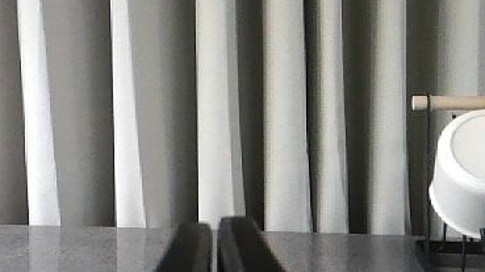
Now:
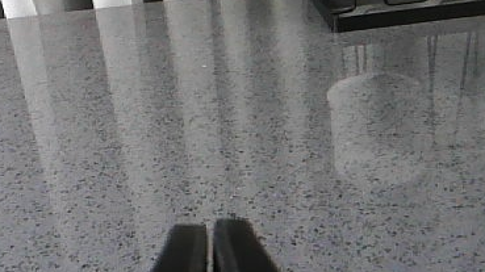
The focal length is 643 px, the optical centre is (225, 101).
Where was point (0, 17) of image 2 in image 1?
[111, 225]
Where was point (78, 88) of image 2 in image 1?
out of view
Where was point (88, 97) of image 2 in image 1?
out of view
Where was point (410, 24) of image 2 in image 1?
out of view
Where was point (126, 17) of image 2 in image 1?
hidden
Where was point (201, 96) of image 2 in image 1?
out of view
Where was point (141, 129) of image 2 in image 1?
out of view
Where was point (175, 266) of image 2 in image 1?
on the gripper
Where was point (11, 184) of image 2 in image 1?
out of view
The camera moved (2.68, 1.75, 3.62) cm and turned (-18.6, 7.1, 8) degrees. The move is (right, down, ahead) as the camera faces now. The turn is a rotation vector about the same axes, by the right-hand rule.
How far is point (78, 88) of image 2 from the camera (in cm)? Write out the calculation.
Match in image 1: out of view, so can't triangulate
Depth ~ 53.1 cm
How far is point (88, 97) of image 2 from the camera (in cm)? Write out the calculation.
Match in image 1: out of view, so can't triangulate
Depth ~ 51.0 cm
